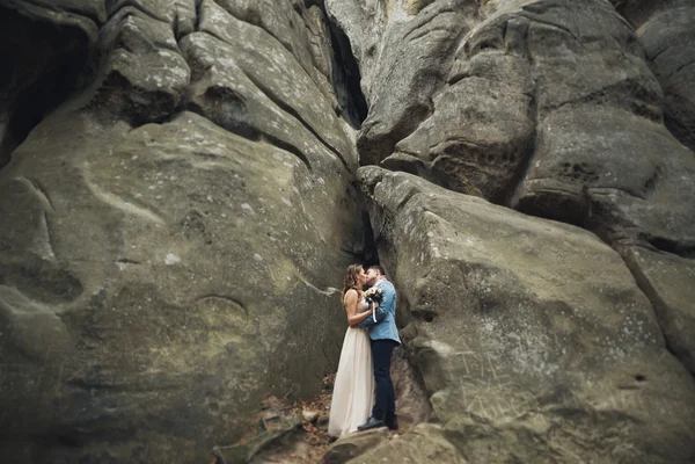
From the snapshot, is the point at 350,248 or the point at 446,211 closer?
the point at 446,211

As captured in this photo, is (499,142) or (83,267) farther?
(499,142)

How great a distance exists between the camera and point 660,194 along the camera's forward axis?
9141mm

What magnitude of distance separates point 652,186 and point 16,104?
12675 mm

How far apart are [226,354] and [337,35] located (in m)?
15.0

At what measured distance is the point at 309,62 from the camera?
16.2 meters

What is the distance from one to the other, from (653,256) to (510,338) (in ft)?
10.2

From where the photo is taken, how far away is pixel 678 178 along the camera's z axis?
929 centimetres

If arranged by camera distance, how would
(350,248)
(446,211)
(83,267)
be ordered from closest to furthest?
1. (83,267)
2. (446,211)
3. (350,248)

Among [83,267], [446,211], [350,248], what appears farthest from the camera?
[350,248]

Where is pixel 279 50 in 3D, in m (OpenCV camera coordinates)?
(-1.90, -5.07, 13.82)

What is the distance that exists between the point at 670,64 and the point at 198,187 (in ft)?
37.1

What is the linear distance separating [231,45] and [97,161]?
495 centimetres

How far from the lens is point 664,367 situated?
23.1 ft

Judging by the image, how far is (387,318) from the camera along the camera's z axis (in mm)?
7805

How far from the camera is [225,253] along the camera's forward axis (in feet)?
27.8

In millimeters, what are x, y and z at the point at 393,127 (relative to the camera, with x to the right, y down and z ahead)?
(1169, -2678, 12625)

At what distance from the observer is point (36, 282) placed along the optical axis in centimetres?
744

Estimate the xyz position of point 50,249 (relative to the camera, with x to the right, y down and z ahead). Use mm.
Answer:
(-4641, 280, 7719)

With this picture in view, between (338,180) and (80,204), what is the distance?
578 cm

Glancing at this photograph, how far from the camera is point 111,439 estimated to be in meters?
6.52

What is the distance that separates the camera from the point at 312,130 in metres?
12.5

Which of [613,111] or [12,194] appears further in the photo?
[613,111]
